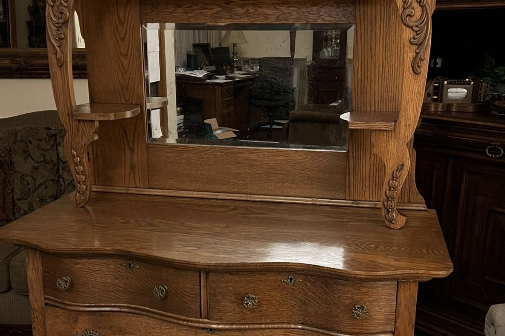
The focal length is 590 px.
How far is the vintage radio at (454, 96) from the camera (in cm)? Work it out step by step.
Edges: (424, 94), (491, 95)
Actual span ~ 30.5 cm
Apparent span = sqrt((491 - 424)**2 + (95 - 94)**2) = 67 px
Depth = focal length * actual span / apparent span = 590 * 30.5 / 67 = 268.6 cm
